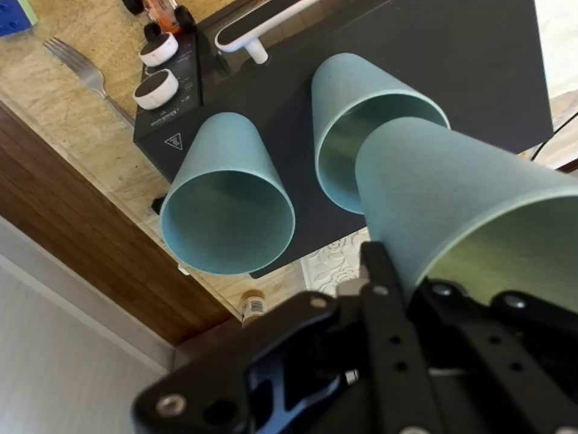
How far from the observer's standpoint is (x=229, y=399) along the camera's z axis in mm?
88

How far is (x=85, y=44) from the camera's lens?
531 millimetres

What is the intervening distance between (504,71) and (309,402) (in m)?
0.378

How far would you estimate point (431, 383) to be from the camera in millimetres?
85

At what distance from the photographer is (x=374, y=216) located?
18.1 cm

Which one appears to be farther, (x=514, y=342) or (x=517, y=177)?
(x=517, y=177)

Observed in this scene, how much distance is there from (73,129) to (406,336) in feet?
1.959

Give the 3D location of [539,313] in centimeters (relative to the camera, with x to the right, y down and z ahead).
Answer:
(6.5, 2.5, 11.2)

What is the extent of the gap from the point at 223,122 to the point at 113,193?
362mm

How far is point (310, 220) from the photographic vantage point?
0.467m

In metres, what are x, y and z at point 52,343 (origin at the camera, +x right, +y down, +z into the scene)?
(-0.870, 0.468, 1.664)

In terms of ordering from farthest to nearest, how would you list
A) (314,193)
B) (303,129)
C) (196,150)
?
(314,193)
(303,129)
(196,150)

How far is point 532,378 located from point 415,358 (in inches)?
0.86

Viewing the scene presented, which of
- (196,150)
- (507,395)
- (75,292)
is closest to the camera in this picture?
(507,395)

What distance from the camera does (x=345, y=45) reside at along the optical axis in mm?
361

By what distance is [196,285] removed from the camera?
6.679ft

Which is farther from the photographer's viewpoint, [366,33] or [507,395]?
[366,33]

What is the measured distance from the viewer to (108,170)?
633mm

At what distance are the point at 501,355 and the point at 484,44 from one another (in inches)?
14.00

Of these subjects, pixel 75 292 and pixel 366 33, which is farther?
pixel 75 292

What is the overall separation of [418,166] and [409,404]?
10.7 cm

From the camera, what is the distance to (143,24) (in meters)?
0.524

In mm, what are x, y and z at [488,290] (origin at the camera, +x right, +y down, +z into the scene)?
(84, 31, 182)
